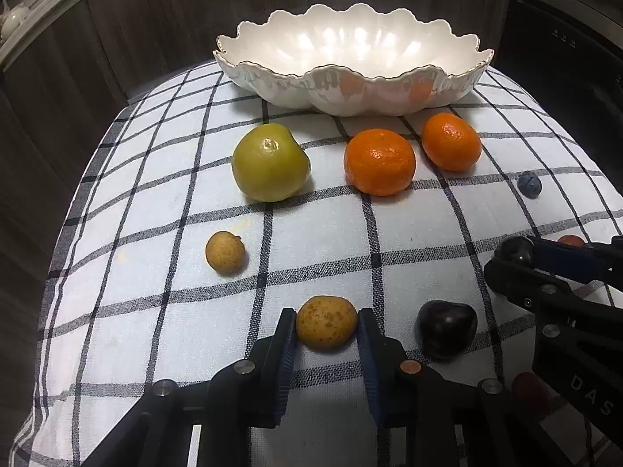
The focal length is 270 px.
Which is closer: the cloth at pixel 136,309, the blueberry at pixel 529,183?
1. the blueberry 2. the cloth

2

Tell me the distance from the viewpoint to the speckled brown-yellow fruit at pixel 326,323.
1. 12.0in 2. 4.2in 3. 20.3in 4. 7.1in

2

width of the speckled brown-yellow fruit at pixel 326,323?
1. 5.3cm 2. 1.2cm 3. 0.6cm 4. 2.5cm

4

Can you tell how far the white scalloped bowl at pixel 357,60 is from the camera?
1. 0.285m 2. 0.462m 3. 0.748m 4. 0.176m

1

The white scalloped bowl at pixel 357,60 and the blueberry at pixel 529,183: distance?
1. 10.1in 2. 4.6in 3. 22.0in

1

